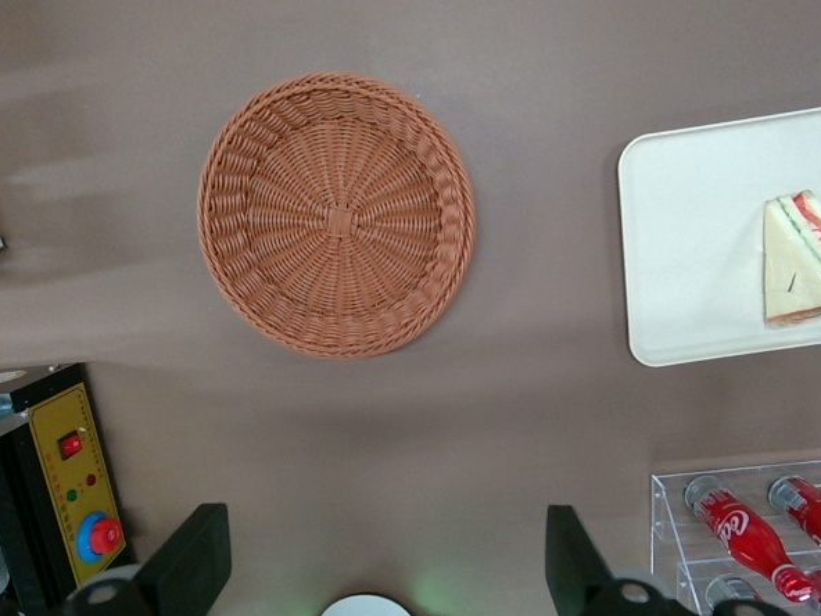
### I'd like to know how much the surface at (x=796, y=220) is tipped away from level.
51°

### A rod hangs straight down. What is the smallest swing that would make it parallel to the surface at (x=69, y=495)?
1°

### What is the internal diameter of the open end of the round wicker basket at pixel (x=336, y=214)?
276 mm

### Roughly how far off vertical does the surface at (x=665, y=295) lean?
90°

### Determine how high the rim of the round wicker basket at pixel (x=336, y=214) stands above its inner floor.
43 mm

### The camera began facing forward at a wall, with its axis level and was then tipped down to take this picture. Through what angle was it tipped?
79°

